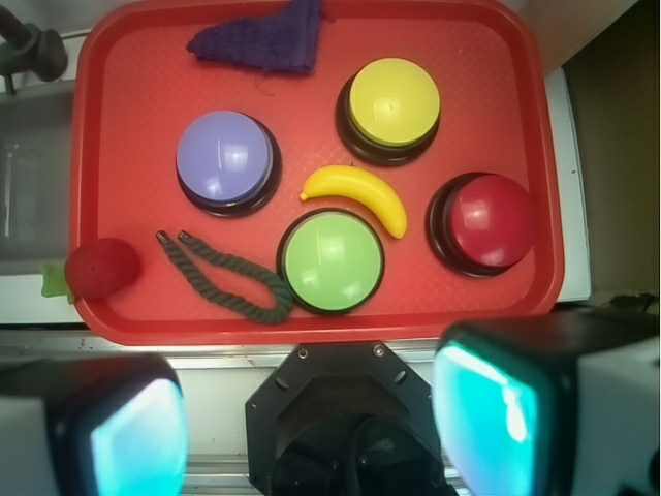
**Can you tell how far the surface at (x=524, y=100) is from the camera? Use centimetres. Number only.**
29.4

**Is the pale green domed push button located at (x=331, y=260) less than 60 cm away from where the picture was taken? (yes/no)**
Yes

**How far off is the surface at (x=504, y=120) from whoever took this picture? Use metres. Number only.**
0.297

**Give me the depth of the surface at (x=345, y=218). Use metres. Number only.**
0.256

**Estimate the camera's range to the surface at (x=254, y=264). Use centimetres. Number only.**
27.8

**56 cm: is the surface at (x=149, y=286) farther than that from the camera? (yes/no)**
No

